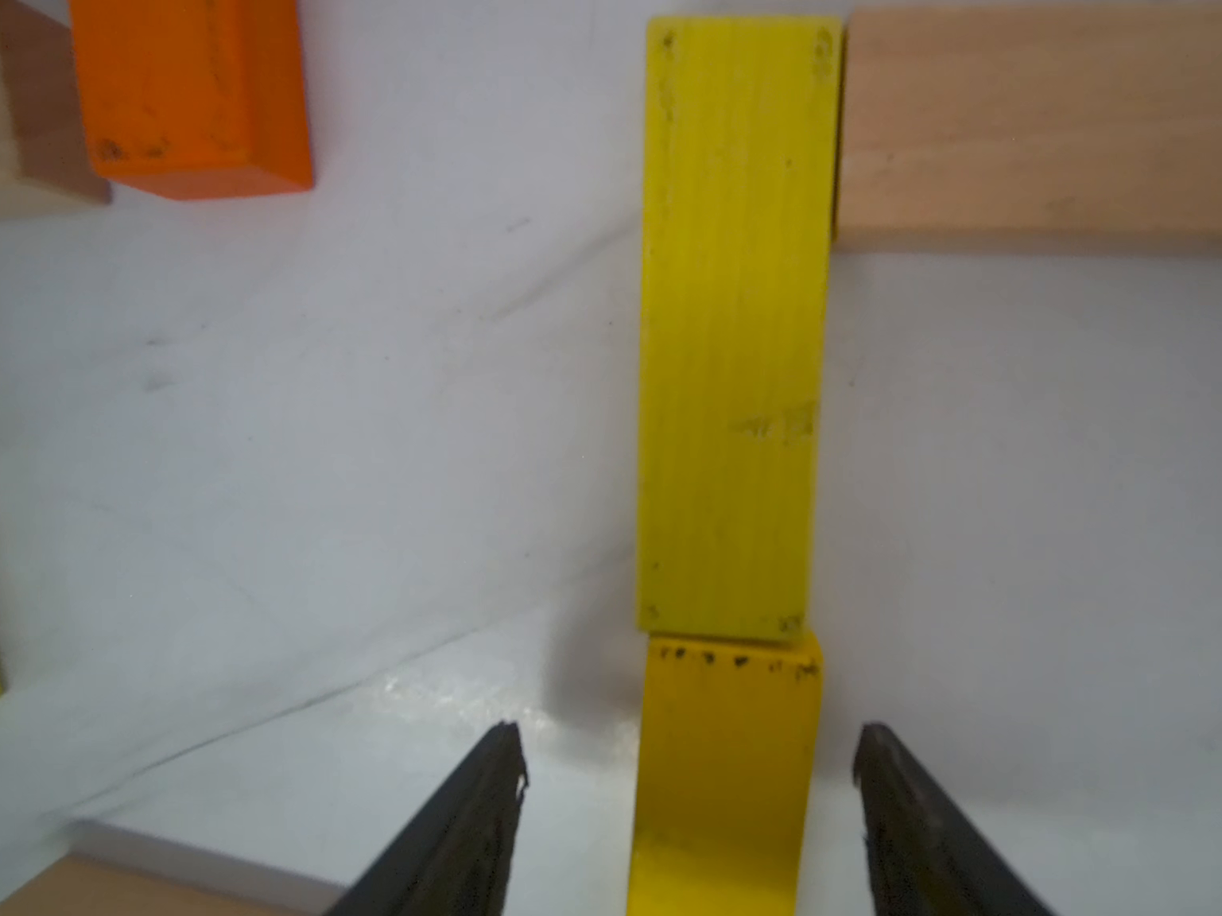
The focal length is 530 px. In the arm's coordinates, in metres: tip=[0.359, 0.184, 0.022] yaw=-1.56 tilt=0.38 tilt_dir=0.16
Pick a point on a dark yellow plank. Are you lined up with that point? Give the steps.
Dark yellow plank: at (724, 793)
Going straight down, the gripper lands at: (687, 762)
Offset right in the picture ~ 0.007 m
Offset up in the picture ~ -0.002 m
Picture right, in the arm's axes = (cos(yaw), sin(yaw)) = (cos(-1.56), sin(-1.56)) = (0.011, -1.000)
Picture up, in the arm's axes = (-sin(yaw), cos(yaw)) = (1.000, 0.011)
Move = offset right * picture right + offset up * picture up = 0.007 * (0.011, -1.000) + (-0.002) * (1.000, 0.011) = (-0.002, -0.007) m
New position = tip + move = (0.359, 0.184) + (-0.002, -0.007) = (0.357, 0.177) m
Length of the move = sqrt((-0.002)**2 + (-0.007)**2) = 0.007 m
Lined up (within 0.02 m)? 0.007 < 0.02, so yes
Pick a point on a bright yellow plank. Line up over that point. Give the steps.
Bright yellow plank: at (731, 330)
Going straight down, the gripper lands at: (687, 762)
Offset right in the picture ~ 0.007 m
Offset up in the picture ~ 0.069 m
Picture right, in the arm's axes = (cos(yaw), sin(yaw)) = (cos(-1.56), sin(-1.56)) = (0.011, -1.000)
Picture up, in the arm's axes = (-sin(yaw), cos(yaw)) = (1.000, 0.011)
Move = offset right * picture right + offset up * picture up = 0.007 * (0.011, -1.000) + 0.069 * (1.000, 0.011) = (0.069, -0.006) m
New position = tip + move = (0.359, 0.184) + (0.069, -0.006) = (0.428, 0.178) m
Length of the move = sqrt(0.069**2 + (-0.006)**2) = 0.069 m
Lined up before the move (within 0.02 m)? 0.069 >= 0.02, so no
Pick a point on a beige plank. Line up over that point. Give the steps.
Beige plank: at (1135, 122)
Going straight down, the gripper lands at: (687, 762)
Offset right in the picture ~ 0.064 m
Offset up in the picture ~ 0.096 m
Picture right, in the arm's axes = (cos(yaw), sin(yaw)) = (cos(-1.56), sin(-1.56)) = (0.011, -1.000)
Picture up, in the arm's axes = (-sin(yaw), cos(yaw)) = (1.000, 0.011)
Move = offset right * picture right + offset up * picture up = 0.064 * (0.011, -1.000) + 0.096 * (1.000, 0.011) = (0.097, -0.063) m
New position = tip + move = (0.359, 0.184) + (0.097, -0.063) = (0.456, 0.121) m
Length of the move = sqrt(0.097**2 + (-0.063)**2) = 0.116 m
Lined up before the move (within 0.02 m)? 0.116 >= 0.02, so no
